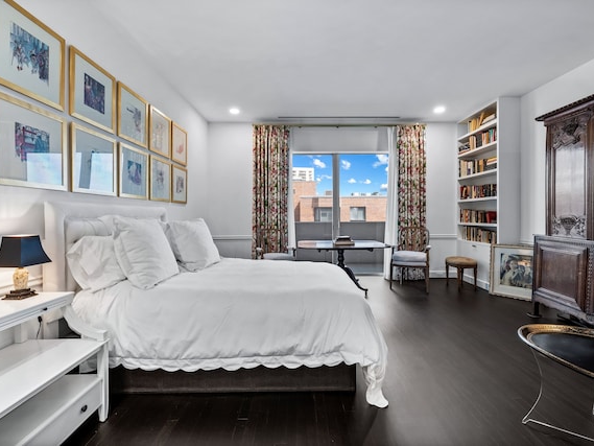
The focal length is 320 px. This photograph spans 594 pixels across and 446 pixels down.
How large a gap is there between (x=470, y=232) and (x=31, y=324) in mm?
5627

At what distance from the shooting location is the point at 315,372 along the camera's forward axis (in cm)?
206

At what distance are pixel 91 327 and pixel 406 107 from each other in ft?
15.5

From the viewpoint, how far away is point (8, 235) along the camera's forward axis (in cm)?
184

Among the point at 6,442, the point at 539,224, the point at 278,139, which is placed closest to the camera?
the point at 6,442

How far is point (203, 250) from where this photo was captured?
3056 mm

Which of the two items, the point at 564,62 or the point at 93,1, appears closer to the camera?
the point at 93,1

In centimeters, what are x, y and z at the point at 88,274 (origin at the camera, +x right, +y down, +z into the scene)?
(-136, 33, 213)

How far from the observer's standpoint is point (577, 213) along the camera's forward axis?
2.99 m

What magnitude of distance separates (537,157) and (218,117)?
15.4 ft

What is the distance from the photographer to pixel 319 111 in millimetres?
4973

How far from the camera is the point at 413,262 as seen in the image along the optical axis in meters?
4.89

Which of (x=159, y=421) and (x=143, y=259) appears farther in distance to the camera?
(x=143, y=259)

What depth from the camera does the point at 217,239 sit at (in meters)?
5.58

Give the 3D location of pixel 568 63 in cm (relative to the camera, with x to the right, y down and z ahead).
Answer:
(297, -175, 344)

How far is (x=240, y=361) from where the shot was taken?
197 cm

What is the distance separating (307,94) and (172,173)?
204 cm

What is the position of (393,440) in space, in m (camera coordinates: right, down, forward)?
(0.49, 1.12, 1.64)

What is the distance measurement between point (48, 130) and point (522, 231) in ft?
17.7

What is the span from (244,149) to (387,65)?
9.31 feet

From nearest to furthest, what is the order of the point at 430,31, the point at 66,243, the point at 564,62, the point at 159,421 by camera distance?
the point at 159,421 → the point at 66,243 → the point at 430,31 → the point at 564,62

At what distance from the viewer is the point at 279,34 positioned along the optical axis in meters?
2.91

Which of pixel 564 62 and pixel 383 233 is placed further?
pixel 383 233
